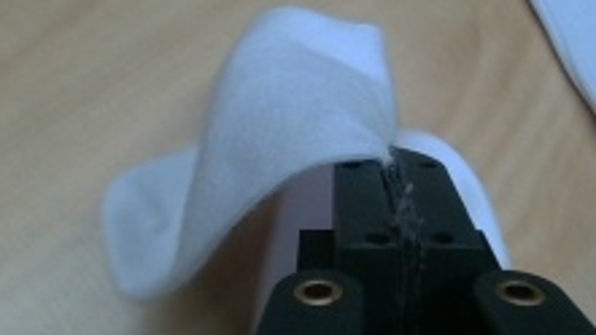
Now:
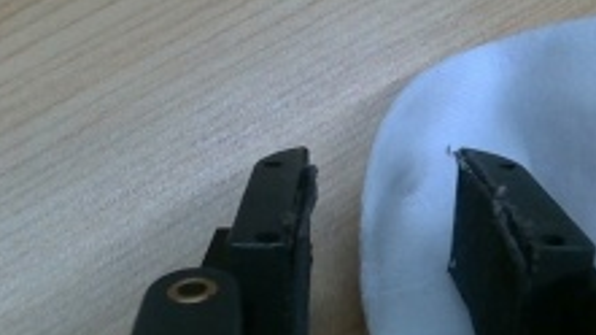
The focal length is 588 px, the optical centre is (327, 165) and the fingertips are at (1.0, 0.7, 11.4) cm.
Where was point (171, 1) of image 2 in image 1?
[19, 119]
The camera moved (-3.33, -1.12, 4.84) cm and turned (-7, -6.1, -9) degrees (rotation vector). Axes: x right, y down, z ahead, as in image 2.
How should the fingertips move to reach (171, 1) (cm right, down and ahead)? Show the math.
Same point in image 1: (19, 119)
Lens distortion: small
Corrected for the turn = (19, 119) rotated by (7, 6.1, 9) degrees = (105, 8)
Disparity in x = 105 − 171 = -66 px
Pixels from centre = 105 − 327 = -222 px
Depth = (focal length × move right − pixels from centre × move ahead) / disparity = (588 × (-3.33) − (-222) × 4.84) / (-66) = (-1958.04 − (-1074.48)) / (-66) = -883.56 / (-66) = 13.4 cm
Right of the camera = (x − centre x) × depth / focal length = (171 − 327) × 13.4 / 588 = -3.6 cm
Down from the camera = (y − centre y) × depth / focal length = (1 − 165) × 13.4 / 588 = -3.7 cm
From the fingertips = (right, down, depth) − fingertips = (-3.6, -3.7, 13.4) − (1.0, 0.7, 11.4) = (-4.6, -4.4, 2.0) cm
Is that point where the fingertips would close? no
